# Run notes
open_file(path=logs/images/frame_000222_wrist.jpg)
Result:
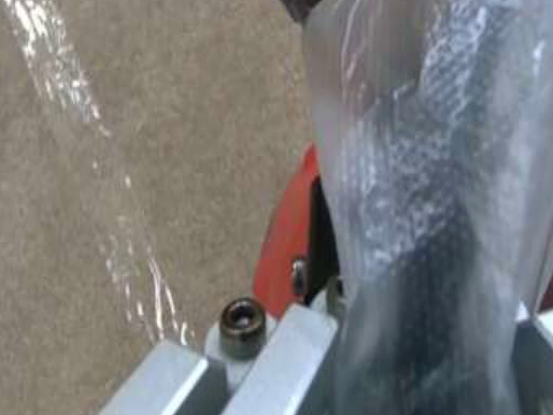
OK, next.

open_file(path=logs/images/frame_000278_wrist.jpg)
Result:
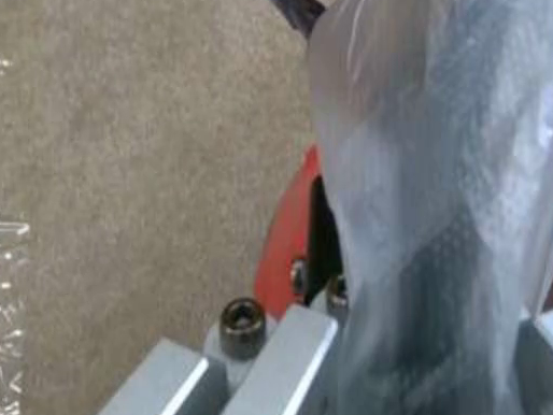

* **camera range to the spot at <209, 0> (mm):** 528
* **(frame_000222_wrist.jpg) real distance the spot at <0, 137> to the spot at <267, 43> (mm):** 255
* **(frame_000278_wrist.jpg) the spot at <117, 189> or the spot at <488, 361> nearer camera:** spot at <488, 361>
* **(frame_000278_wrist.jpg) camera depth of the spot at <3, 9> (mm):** 500
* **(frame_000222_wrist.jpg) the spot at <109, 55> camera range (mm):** 520
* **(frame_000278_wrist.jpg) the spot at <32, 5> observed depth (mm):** 506
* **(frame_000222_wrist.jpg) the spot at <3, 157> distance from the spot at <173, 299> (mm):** 171
